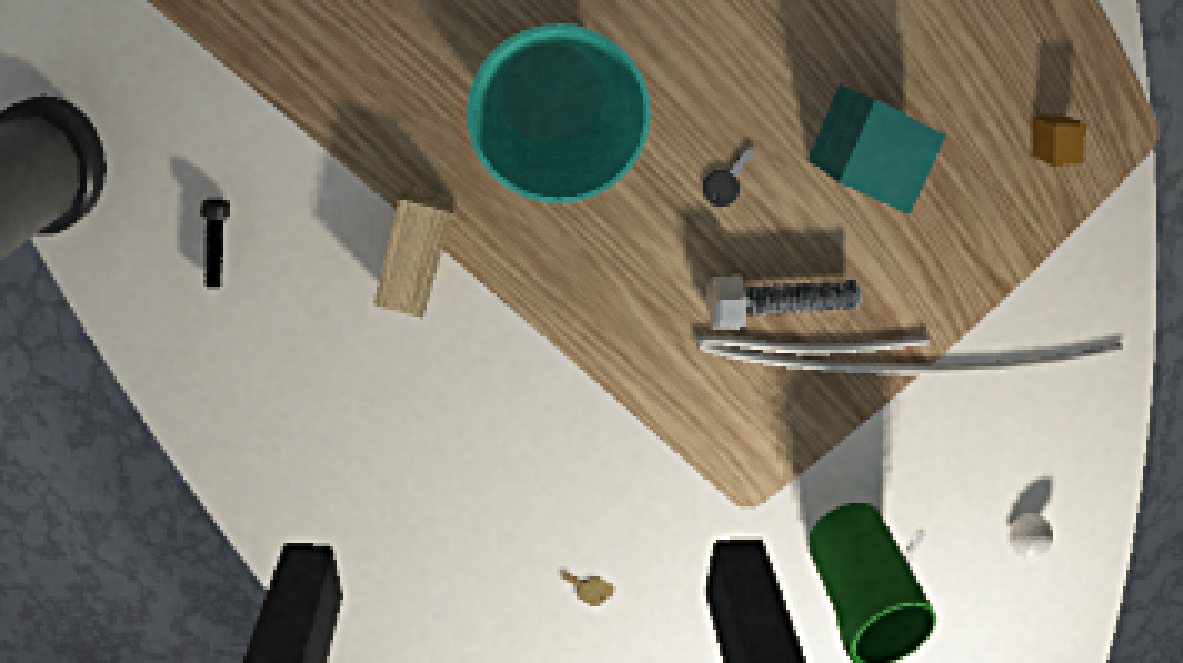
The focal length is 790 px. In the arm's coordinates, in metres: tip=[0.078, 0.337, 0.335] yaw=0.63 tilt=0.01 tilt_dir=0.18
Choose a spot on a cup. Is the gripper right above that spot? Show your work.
Cup: at (558, 114)
Going straight down, the gripper lands at: (509, 140)
Gap right in the image ~ 0.028 m
Gap up in the image ~ 0.009 m
Image right, in the arm's axes = (cos(yaw), sin(yaw)) = (cos(0.63), sin(0.63)) = (0.808, 0.589)
Image up, in the arm's axes = (-sin(yaw), cos(yaw)) = (-0.589, 0.808)
Move = gap right * image right + gap up * image up = 0.028 * (0.808, 0.589) + 0.009 * (-0.589, 0.808) = (0.017, 0.024) m
New position = tip + move = (0.078, 0.337) + (0.017, 0.024) = (0.095, 0.361) m
Distance to move = sqrt(0.017**2 + 0.024**2) = 0.029 m
Lined up (within 0.02 m)? 0.029 >= 0.02, so no
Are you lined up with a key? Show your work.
Key: at (728, 181)
Going straight down, the gripper lands at: (509, 140)
Gap right in the image ~ 0.131 m
Gap up in the image ~ -0.031 m
Image right, in the arm's axes = (cos(yaw), sin(yaw)) = (cos(0.63), sin(0.63)) = (0.808, 0.589)
Image up, in the arm's axes = (-sin(yaw), cos(yaw)) = (-0.589, 0.808)
Move = gap right * image right + gap up * image up = 0.131 * (0.808, 0.589) + (-0.031) * (-0.589, 0.808) = (0.124, 0.052) m
New position = tip + move = (0.078, 0.337) + (0.124, 0.052) = (0.202, 0.389) m
Distance to move = sqrt(0.124**2 + 0.052**2) = 0.134 m
Lined up (within 0.02 m)? 0.134 >= 0.02, so no
